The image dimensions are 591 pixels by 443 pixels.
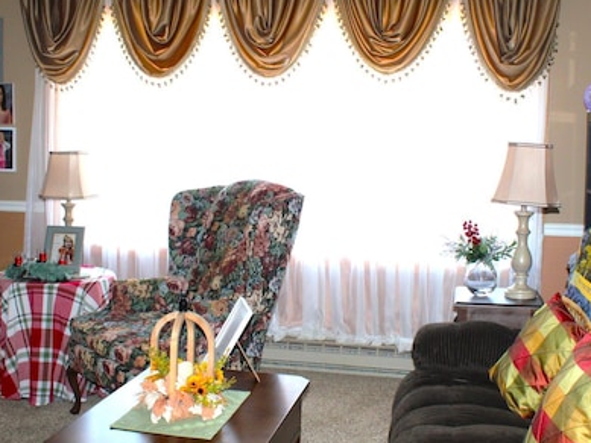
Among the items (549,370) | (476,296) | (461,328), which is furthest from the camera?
(476,296)

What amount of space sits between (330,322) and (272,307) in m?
1.06

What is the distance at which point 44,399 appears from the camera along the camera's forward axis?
3.72 m

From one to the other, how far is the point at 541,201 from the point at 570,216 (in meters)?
0.88

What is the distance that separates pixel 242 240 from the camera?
142 inches

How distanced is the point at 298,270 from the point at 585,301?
2317 millimetres

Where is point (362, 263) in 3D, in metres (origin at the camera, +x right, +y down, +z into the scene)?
(0.38, 0.24, 4.36)

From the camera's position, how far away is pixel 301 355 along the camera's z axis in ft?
14.8

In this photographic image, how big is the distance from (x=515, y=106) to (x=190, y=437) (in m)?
2.77

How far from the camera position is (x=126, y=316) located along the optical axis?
364 centimetres

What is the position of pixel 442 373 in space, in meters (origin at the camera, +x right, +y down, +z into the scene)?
(0.53, 0.55, 2.74)

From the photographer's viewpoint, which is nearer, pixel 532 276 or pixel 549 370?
pixel 549 370

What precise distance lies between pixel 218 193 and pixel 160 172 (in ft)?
2.58

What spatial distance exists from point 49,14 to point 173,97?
92 centimetres

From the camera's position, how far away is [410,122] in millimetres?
4259

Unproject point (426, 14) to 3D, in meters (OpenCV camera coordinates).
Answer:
(0.71, -1.13, 4.13)

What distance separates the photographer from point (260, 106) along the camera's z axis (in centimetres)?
445

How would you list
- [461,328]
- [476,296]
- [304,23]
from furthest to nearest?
1. [304,23]
2. [476,296]
3. [461,328]

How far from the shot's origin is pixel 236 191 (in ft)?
12.6

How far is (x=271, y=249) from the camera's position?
3449 millimetres

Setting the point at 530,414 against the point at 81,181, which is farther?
the point at 81,181

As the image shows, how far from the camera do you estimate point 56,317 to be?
3726 mm
